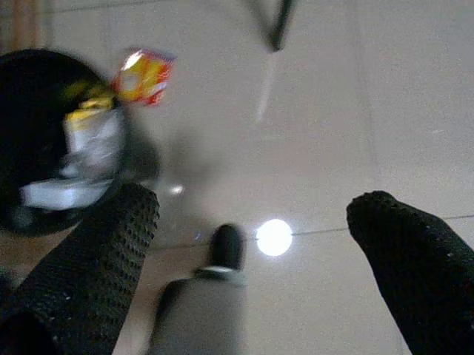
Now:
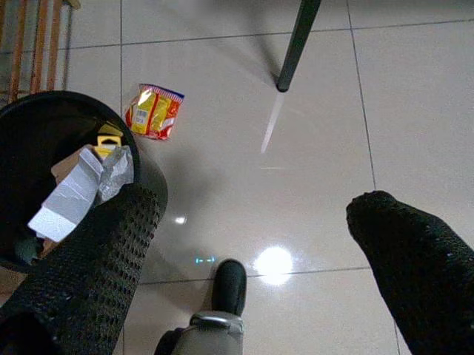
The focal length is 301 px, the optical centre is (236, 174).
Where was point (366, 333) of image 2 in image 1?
[362, 290]
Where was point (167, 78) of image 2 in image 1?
[156, 40]
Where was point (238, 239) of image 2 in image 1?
[236, 204]
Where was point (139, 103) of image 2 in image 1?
[127, 68]
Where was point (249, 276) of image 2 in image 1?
[247, 240]
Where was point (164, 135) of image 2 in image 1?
[155, 101]
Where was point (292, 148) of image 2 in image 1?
[287, 110]
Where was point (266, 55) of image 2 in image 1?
[259, 12]
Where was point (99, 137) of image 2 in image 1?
[88, 104]
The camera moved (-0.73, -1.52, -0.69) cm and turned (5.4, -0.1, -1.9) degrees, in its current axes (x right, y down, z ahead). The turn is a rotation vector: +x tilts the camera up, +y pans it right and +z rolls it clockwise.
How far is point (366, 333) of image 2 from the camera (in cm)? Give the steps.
Match in image 1: (362, 290)
Lens distortion: small
With the camera's turn undone = (362, 290) rotated by (-5.4, 0.1, 1.9) degrees = (363, 328)
Parallax in y = 328 - 333 = -5 px, too small to triangulate
Estimated depth ≈ 61.4 cm
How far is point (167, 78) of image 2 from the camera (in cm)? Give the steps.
Match in image 1: (156, 40)
Lens distortion: small
With the camera's turn undone = (156, 40) rotated by (-5.4, 0.1, 1.9) degrees = (163, 70)
Parallax in y = 70 - 78 = -8 px, too small to triangulate
Estimated depth ≈ 70.9 cm
